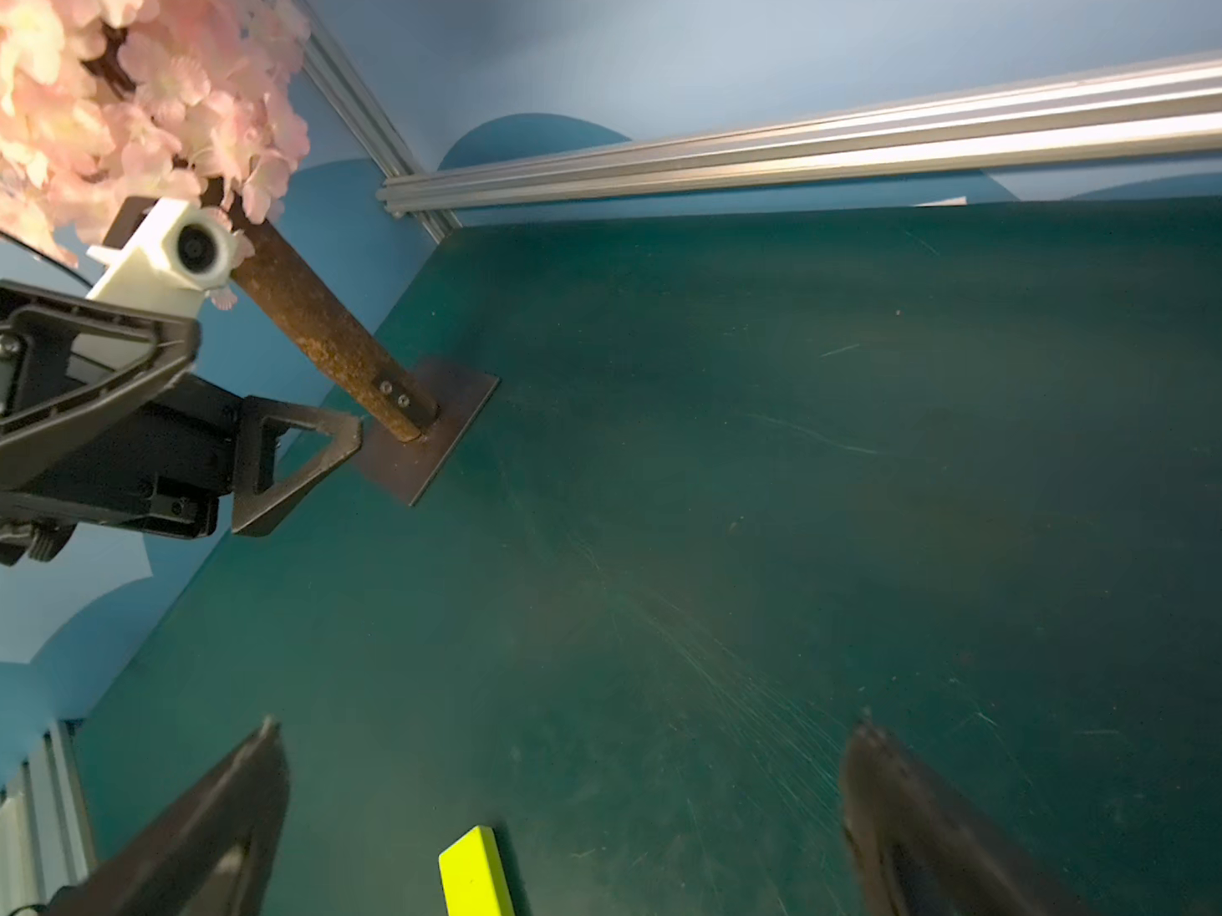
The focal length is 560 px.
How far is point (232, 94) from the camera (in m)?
0.347
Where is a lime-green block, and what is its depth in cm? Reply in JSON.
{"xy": [481, 904], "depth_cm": 29.7}
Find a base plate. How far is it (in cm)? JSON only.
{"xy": [428, 425], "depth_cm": 56.0}
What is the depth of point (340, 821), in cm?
38.0
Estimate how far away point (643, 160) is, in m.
0.505
